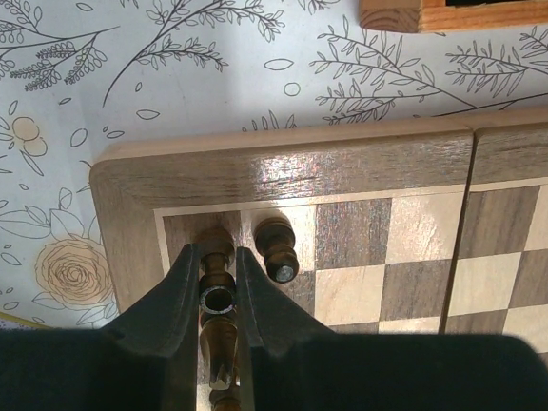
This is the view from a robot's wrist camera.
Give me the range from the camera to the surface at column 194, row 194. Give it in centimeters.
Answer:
15.2 cm
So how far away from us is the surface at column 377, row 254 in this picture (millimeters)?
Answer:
174 mm
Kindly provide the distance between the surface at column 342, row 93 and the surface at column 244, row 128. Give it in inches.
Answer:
1.6 in
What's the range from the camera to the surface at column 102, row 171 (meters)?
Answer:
0.144 m
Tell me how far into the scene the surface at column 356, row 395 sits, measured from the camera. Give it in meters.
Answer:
0.032 m
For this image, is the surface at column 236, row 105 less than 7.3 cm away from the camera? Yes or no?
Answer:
no
